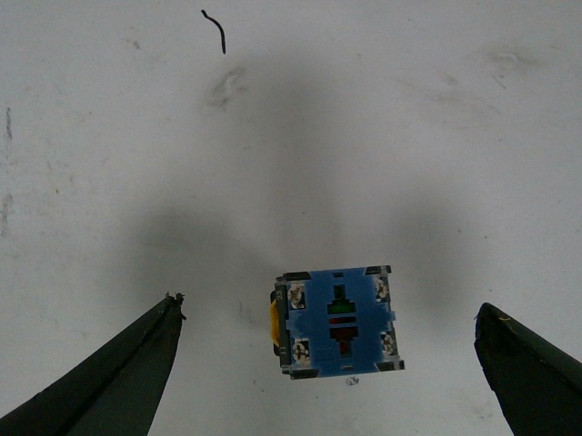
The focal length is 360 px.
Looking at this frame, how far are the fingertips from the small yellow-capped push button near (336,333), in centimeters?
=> Around 1.0 centimeters
